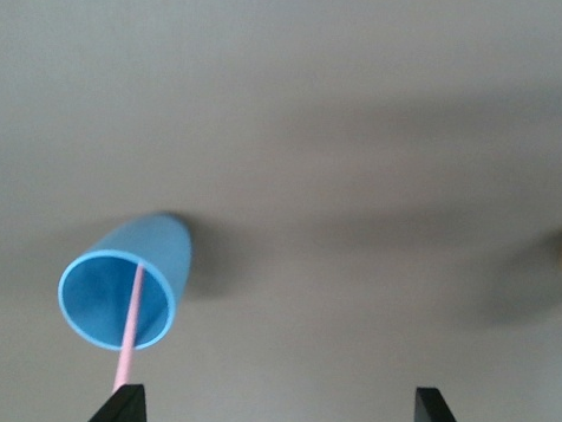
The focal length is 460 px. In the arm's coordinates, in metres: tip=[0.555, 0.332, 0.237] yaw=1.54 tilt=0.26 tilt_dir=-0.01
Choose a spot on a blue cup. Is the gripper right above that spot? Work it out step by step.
Blue cup: at (96, 283)
Where the gripper would land: (297, 196)
Offset right in the image ≈ -0.149 m
Offset up in the image ≈ -0.043 m
Image right, in the arm's axes = (cos(yaw), sin(yaw)) = (cos(1.54), sin(1.54)) = (0.031, 1.000)
Image up, in the arm's axes = (-sin(yaw), cos(yaw)) = (-1.000, 0.031)
Move = offset right × image right + offset up × image up = -0.149 × (0.031, 1.000) + (-0.043) × (-1.000, 0.031) = (0.038, -0.150) m
Goal = tip + move = (0.555, 0.332) + (0.038, -0.150) = (0.593, 0.182) m
Distance to move = √(0.038² + (-0.150)²) = 0.155 m
Lined up (within 0.02 m)? 0.155 ≥ 0.02, so no
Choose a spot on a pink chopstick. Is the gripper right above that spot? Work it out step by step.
Pink chopstick: at (130, 329)
Where the gripper would land: (297, 196)
Offset right in the image ≈ -0.104 m
Offset up in the image ≈ -0.045 m
Image right, in the arm's axes = (cos(yaw), sin(yaw)) = (cos(1.54), sin(1.54)) = (0.031, 1.000)
Image up, in the arm's axes = (-sin(yaw), cos(yaw)) = (-1.000, 0.031)
Move = offset right × image right + offset up × image up = -0.104 × (0.031, 1.000) + (-0.045) × (-1.000, 0.031) = (0.042, -0.105) m
Goal = tip + move = (0.555, 0.332) + (0.042, -0.105) = (0.597, 0.227) m
Distance to move = √(0.042² + (-0.105)²) = 0.113 m
Lined up (within 0.02 m)? 0.113 ≥ 0.02, so no
